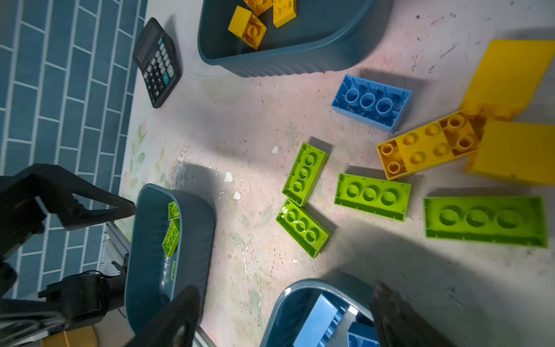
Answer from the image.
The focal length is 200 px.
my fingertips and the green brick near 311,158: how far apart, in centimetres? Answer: 15.6
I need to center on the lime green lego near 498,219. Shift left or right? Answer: right
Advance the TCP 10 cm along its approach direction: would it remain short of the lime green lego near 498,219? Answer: No.
